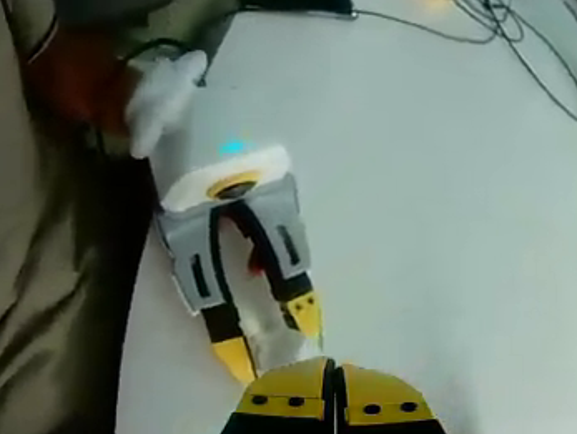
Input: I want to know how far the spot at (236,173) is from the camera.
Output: 6.5 in
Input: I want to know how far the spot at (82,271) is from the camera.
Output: 10.6 in
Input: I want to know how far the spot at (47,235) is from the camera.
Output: 9.8 in
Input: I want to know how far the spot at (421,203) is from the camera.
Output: 13.8 in
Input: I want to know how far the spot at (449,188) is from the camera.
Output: 14.6 in
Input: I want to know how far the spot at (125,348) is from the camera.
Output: 9.2 in
